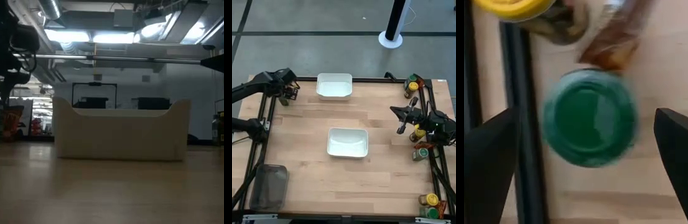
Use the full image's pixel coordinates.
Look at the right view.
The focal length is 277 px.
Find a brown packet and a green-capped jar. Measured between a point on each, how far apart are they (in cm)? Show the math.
Brown packet: at (633, 3), depth ≈ 12.7 cm
Green-capped jar: at (587, 116), depth ≈ 12.5 cm
Offset across the image ≈ 5.6 cm
Depth offset = 12.7 − 12.5 = 0.2 cm
Straight-line distance = √(offset across the image² + depth offset²) = √(5.6² + 0.2²) = 5.6 cm
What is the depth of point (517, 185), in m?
0.23
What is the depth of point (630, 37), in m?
0.13
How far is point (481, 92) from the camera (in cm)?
26.1
